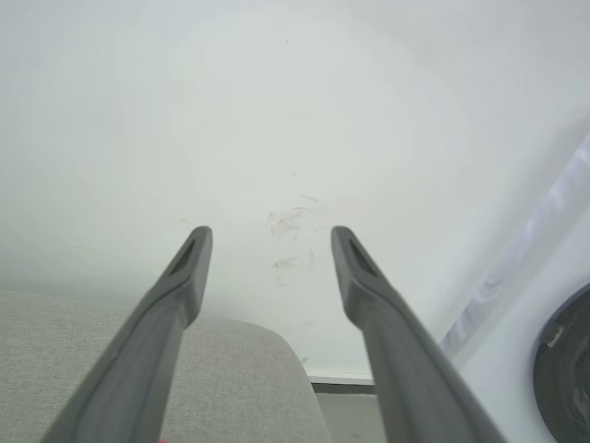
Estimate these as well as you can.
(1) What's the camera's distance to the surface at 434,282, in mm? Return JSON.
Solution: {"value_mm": 711}
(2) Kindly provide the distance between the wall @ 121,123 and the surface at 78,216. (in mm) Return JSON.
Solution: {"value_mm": 175}
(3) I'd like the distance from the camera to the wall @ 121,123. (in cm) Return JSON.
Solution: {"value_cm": 42.9}
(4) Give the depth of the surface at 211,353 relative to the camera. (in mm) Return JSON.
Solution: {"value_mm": 362}
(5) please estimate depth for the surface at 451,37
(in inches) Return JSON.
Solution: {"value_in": 19.2}
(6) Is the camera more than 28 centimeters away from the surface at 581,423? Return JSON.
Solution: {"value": true}
